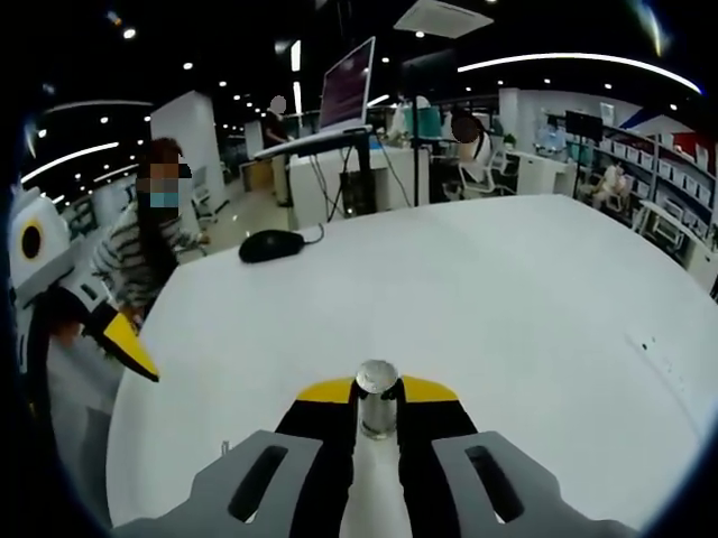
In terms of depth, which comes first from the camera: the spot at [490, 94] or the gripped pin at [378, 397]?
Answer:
the gripped pin at [378, 397]
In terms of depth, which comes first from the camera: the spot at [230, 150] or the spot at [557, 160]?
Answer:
the spot at [557, 160]
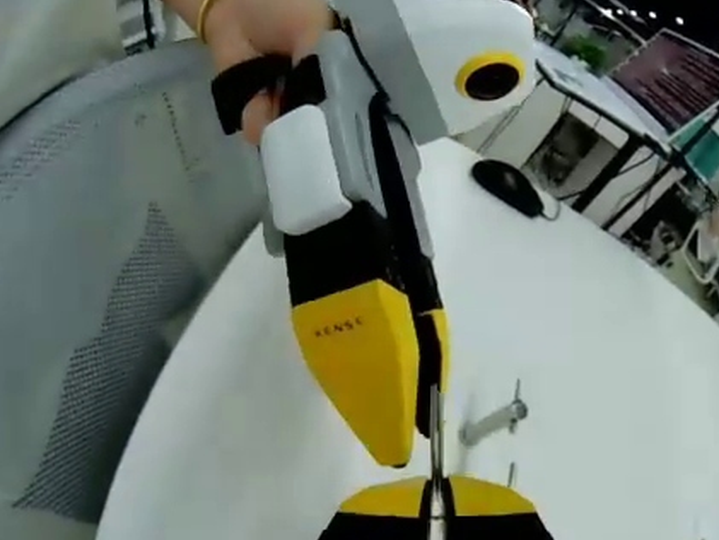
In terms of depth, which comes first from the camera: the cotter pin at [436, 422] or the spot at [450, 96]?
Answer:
the cotter pin at [436, 422]
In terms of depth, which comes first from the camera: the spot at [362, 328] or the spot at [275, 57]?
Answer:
the spot at [362, 328]
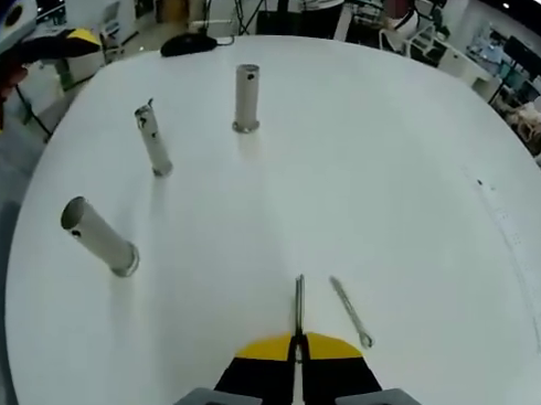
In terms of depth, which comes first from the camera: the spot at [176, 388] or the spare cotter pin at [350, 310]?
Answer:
the spot at [176, 388]
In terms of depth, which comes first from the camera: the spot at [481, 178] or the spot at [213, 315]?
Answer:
the spot at [213, 315]
